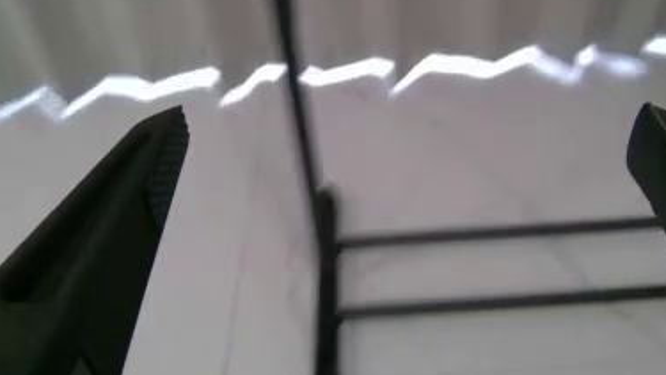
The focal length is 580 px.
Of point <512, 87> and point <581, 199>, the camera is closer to point <581, 199>.
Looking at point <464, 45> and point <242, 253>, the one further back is point <464, 45>.
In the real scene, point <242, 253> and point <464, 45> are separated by 738 mm, point to point.
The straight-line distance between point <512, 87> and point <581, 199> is 385 mm.
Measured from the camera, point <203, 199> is 1142 mm away.
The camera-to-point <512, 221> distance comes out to 1030 mm.
